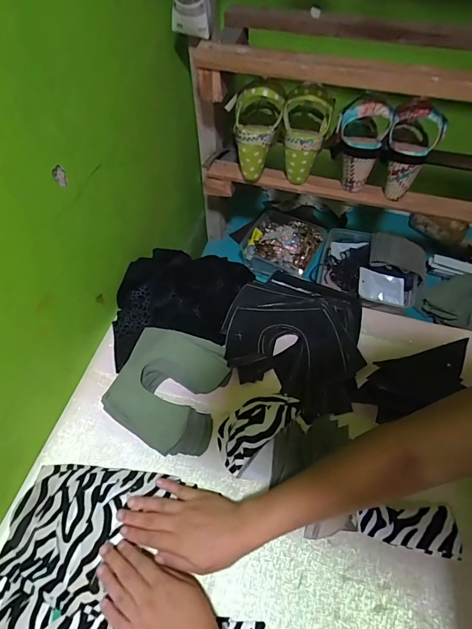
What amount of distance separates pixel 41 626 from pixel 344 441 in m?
0.418

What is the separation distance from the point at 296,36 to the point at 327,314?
1.577 ft

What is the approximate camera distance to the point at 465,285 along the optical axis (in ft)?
2.751

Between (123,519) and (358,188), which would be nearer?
(123,519)

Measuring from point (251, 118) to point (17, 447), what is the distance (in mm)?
711

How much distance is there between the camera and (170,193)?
32.55 inches

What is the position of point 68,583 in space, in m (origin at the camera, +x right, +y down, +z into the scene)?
(-0.192, 0.308, 0.431)

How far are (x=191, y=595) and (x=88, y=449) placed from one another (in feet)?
0.774

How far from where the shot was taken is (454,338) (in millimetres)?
623

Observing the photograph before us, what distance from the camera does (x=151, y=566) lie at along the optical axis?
41.4 centimetres

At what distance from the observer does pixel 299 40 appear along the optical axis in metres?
0.656

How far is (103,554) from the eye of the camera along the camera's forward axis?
0.427m

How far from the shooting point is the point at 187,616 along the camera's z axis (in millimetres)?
371

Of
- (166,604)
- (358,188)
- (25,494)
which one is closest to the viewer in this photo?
(166,604)

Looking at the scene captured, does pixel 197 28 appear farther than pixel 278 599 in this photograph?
Yes

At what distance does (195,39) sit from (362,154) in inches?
12.42

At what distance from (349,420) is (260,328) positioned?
19.4 centimetres

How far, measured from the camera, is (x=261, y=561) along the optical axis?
45.9cm

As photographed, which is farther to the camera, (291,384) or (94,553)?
(291,384)

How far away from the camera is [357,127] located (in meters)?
0.697

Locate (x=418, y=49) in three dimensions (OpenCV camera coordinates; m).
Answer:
(0.298, -0.431, 0.614)

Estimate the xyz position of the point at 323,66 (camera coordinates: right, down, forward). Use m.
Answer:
(0.123, -0.349, 0.530)

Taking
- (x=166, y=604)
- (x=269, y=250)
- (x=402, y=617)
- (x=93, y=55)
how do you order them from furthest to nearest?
1. (x=269, y=250)
2. (x=93, y=55)
3. (x=402, y=617)
4. (x=166, y=604)
